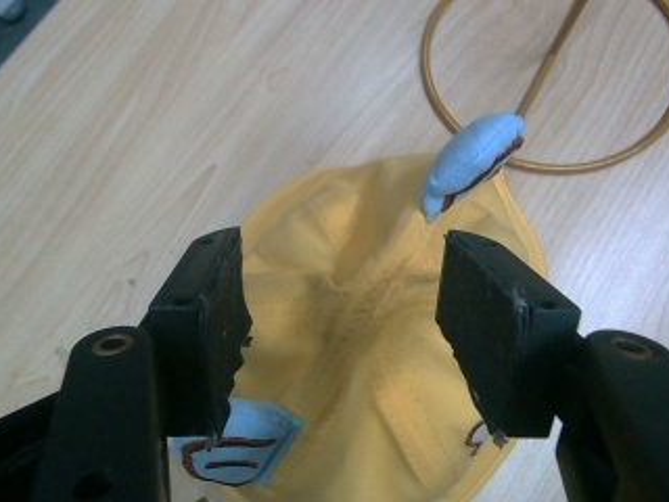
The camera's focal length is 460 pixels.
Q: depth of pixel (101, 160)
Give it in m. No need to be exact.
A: Somewhere near 0.31m.
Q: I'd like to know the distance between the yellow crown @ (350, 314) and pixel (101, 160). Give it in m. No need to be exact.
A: ~0.25m
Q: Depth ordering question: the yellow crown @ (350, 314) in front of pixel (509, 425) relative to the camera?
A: no
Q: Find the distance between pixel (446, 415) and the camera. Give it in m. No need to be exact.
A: I'd say 0.16m.
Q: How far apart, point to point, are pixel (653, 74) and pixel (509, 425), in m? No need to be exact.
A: Close to 0.30m.
